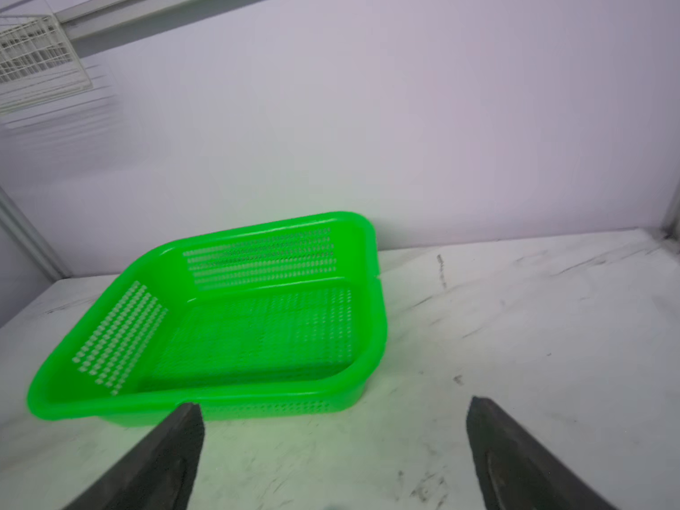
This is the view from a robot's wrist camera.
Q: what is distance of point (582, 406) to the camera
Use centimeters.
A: Approximately 28.2 centimeters.
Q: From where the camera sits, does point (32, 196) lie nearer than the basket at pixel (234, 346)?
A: No.
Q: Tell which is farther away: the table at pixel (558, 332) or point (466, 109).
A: Point (466, 109).
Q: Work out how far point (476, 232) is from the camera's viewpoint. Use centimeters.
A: Approximately 49.0 centimeters.
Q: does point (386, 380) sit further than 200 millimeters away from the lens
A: Yes.
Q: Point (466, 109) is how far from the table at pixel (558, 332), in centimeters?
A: Approximately 27.3 centimeters.
